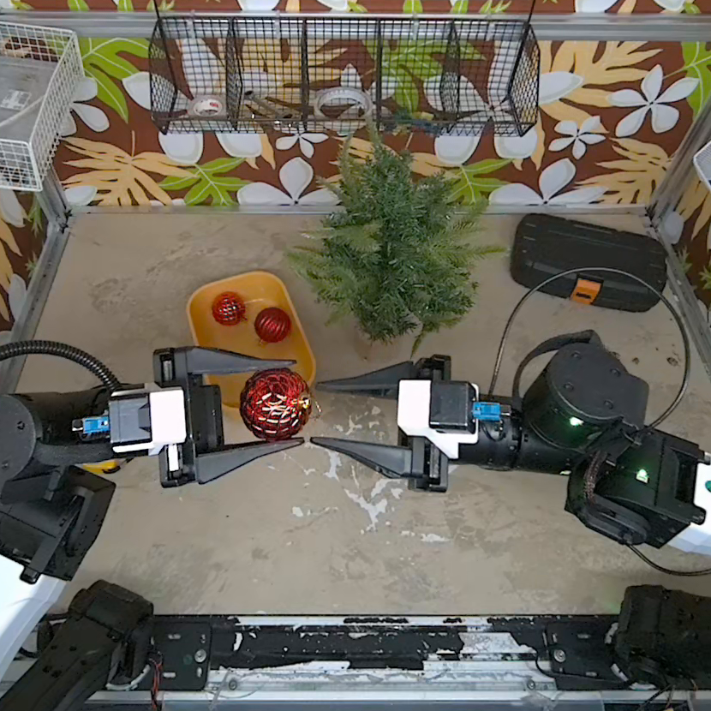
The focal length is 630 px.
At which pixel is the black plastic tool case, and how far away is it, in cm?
(546, 249), 110.1 cm
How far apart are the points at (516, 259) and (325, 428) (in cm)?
45.0
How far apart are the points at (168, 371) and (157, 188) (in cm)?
82.5
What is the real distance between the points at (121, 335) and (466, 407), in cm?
79.1
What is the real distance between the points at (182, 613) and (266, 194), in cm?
73.7
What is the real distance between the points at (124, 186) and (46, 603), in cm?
88.5
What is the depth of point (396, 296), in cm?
79.6
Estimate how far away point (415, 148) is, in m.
1.154
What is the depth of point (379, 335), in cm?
83.6
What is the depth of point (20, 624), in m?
0.451
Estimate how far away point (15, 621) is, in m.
0.444
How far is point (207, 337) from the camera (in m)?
1.052
